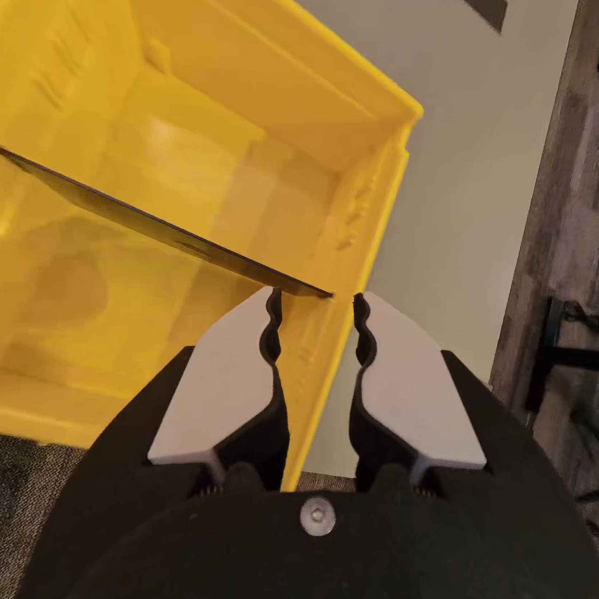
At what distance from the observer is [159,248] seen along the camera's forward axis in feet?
0.823

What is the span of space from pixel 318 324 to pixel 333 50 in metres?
0.178

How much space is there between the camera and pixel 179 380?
0.264ft

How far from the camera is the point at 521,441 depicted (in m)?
0.061

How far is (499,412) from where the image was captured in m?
0.068

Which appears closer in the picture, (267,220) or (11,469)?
(267,220)

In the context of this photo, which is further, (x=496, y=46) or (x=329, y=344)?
(x=496, y=46)

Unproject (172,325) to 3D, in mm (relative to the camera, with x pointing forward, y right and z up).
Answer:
(251, -106, -23)

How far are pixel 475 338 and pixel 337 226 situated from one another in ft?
0.765

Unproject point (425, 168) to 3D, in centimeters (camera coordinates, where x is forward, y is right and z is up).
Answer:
(33.4, 14.5, 14.9)

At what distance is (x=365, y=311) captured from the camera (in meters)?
0.112

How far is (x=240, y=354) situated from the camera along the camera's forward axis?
0.290ft

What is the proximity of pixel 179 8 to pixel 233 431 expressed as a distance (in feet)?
0.860

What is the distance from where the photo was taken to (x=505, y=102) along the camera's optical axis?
1.230 ft

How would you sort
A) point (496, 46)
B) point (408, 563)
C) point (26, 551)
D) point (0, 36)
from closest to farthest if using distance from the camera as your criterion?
1. point (408, 563)
2. point (0, 36)
3. point (496, 46)
4. point (26, 551)

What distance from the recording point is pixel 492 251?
1.181 feet

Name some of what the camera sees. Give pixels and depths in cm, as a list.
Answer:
- divider (157, 220): 18.1 cm

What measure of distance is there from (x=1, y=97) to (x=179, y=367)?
0.175 meters
